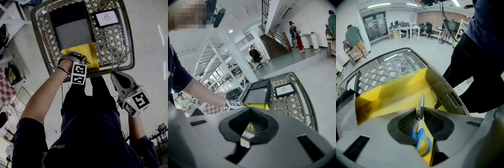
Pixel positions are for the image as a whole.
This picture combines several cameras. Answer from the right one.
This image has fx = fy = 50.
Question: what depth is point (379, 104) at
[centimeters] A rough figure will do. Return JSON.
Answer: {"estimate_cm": 12}

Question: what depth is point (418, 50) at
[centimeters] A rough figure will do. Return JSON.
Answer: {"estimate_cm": 164}

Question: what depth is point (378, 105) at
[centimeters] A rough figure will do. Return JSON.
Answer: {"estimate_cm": 11}

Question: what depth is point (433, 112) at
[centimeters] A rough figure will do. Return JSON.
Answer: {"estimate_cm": 7}

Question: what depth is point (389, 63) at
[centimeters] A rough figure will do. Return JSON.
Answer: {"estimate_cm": 21}

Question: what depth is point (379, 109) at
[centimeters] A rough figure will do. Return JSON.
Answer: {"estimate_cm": 11}

